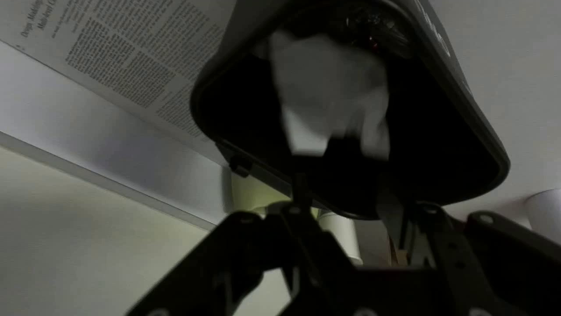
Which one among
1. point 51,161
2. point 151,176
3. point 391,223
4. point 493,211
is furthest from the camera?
point 493,211

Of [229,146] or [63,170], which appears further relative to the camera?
[63,170]

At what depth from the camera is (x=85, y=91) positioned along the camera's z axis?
0.406 meters

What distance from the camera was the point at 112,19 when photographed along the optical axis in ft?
1.054

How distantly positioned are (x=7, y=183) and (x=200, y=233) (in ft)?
0.776

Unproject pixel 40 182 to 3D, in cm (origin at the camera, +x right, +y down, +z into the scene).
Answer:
(-26.3, 2.5, 35.0)

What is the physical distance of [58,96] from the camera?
0.380 metres

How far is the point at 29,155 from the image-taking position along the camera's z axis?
35.4cm

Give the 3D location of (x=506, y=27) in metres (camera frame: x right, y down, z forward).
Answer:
(0.199, -0.117, 0.286)

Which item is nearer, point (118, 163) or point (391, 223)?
point (391, 223)

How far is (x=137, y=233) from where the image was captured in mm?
408

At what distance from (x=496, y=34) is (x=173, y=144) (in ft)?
1.354

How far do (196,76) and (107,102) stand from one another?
0.460 ft

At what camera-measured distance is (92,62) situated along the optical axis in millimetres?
369

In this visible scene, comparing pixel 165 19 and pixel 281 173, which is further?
pixel 165 19

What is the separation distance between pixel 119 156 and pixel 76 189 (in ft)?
0.204

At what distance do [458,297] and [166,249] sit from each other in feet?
1.360

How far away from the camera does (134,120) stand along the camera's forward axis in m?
0.444

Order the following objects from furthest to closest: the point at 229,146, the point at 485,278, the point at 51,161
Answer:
the point at 51,161
the point at 229,146
the point at 485,278

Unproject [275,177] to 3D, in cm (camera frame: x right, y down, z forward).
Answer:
(-0.4, 1.2, 20.5)

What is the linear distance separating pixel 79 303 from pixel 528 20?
0.507 metres

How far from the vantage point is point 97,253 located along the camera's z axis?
36.5 cm

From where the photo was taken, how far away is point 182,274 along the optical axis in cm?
9.1
